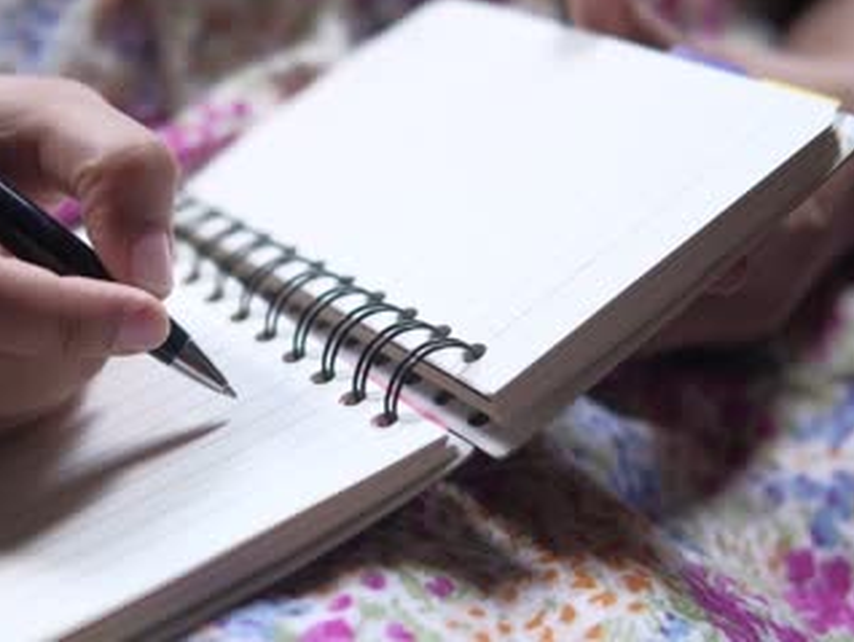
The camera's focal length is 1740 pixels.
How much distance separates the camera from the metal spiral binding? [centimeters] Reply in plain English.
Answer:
The distance from the camera to the metal spiral binding is 37.5 cm.
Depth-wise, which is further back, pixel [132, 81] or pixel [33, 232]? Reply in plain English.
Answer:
Of pixel [132, 81] and pixel [33, 232], the one with the larger depth is pixel [132, 81].
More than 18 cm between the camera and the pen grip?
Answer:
Yep
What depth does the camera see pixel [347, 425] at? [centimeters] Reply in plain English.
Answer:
In this image, the depth of pixel [347, 425] is roughly 34.8 cm.
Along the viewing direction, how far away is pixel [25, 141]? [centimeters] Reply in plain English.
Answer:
Pixel [25, 141] appears at a camera distance of 35.7 cm.
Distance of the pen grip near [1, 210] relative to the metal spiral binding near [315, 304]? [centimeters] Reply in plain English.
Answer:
distance from the metal spiral binding near [315, 304] to the pen grip near [1, 210] is roughly 7.4 cm
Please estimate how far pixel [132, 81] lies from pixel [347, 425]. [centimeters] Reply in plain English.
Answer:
The segment joining pixel [132, 81] and pixel [347, 425] has a length of 15.9 cm.
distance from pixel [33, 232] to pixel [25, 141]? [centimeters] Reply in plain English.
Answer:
Taking depth into account, pixel [33, 232] and pixel [25, 141] are 2.7 cm apart.
